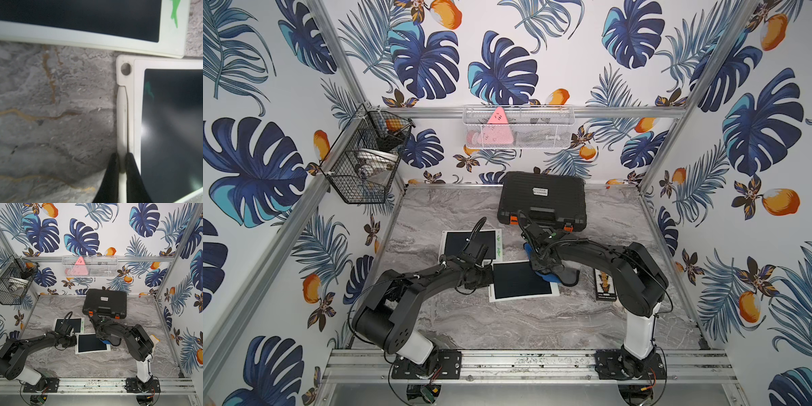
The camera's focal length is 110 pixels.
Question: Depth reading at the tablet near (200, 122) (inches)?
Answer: Relative to the camera, the tablet near (200, 122) sits at a depth of 3.8 inches.

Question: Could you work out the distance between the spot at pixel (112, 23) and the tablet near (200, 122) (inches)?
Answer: In the real scene, the spot at pixel (112, 23) and the tablet near (200, 122) are separated by 4.5 inches, point to point.

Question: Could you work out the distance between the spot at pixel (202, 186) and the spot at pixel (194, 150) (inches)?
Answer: The Euclidean distance from the spot at pixel (202, 186) to the spot at pixel (194, 150) measures 2.4 inches.

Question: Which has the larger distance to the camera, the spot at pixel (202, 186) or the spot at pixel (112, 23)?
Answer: Comparing the spot at pixel (112, 23) and the spot at pixel (202, 186), the more distant object is the spot at pixel (202, 186).

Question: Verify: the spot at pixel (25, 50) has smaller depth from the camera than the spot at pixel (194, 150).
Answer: yes

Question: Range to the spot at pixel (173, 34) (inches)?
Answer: In this image, the depth of the spot at pixel (173, 34) is roughly 2.9 inches.

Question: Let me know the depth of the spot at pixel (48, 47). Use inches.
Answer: The estimated depth of the spot at pixel (48, 47) from the camera is 2.7 inches.

